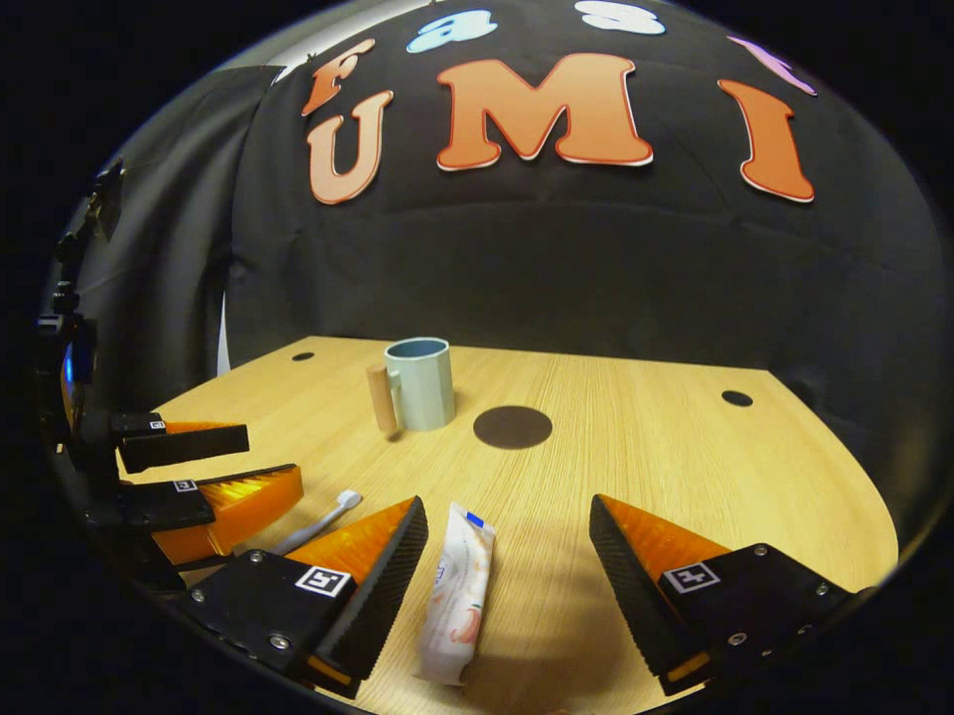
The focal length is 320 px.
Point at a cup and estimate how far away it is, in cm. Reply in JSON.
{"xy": [420, 382], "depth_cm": 32.5}
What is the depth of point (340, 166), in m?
0.48
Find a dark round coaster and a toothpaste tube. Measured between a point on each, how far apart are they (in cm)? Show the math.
Dark round coaster: at (512, 427), depth ~ 35.6 cm
Toothpaste tube: at (457, 594), depth ~ 14.5 cm
Offset across the image ~ 8.8 cm
Depth offset = 35.6 - 14.5 = 21.1 cm
Total distance = sqrt(offset across the image**2 + depth offset**2) = sqrt(8.8**2 + 21.1**2) = 22.9 cm
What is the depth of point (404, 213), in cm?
50.8
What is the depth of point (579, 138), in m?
0.34
